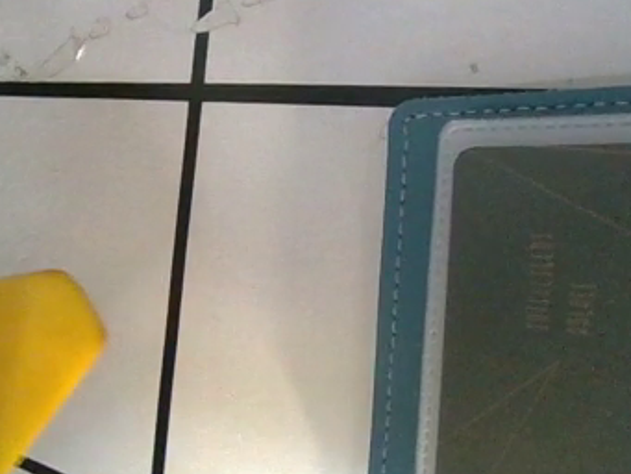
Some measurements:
Need depth of the point at (311, 197) from the camera. -> about 0.147 meters
How much distance separates the camera from the point at (533, 145)? -> about 0.114 meters
Depth of the point at (604, 23) from the viewer? -> about 0.119 meters
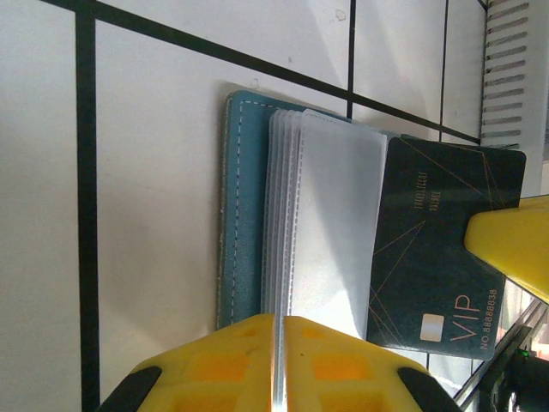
Need depth of the point at (140, 21) from the camera. -> about 0.080 meters
How much distance separates the camera from the point at (126, 184)? -> about 0.080 meters
Depth of the point at (176, 135) from the viewer? -> about 0.088 meters
